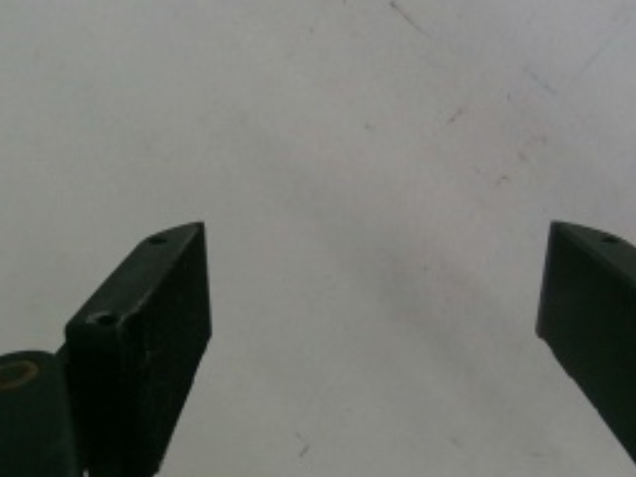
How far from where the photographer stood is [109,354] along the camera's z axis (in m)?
0.069

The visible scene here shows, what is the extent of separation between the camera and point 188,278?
0.094 metres

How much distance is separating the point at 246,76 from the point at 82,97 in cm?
6.2

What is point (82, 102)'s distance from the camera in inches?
7.93

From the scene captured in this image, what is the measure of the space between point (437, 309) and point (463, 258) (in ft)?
0.063

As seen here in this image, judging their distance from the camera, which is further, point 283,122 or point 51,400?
point 283,122

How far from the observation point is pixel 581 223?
0.180 meters

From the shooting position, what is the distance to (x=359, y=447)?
189mm

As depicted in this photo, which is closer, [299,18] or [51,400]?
[51,400]

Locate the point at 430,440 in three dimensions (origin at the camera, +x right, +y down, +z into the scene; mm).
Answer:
(38, 69, 186)

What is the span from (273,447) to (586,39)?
17.5 centimetres

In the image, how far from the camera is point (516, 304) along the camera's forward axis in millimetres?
182

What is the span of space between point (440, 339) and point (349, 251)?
43 millimetres

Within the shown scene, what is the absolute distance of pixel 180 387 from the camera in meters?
0.088

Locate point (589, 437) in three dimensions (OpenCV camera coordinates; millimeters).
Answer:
(90, 66, 180)

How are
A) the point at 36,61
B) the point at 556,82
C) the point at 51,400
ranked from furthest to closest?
the point at 36,61, the point at 556,82, the point at 51,400

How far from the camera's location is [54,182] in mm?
203

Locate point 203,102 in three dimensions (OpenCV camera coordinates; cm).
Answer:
(-4.1, -4.9, 19.5)

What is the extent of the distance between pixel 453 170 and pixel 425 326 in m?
0.054

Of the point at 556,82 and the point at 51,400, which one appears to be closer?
the point at 51,400

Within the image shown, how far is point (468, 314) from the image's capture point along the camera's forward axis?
184mm

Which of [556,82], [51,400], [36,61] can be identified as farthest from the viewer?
[36,61]

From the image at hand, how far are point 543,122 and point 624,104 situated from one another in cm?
2.6
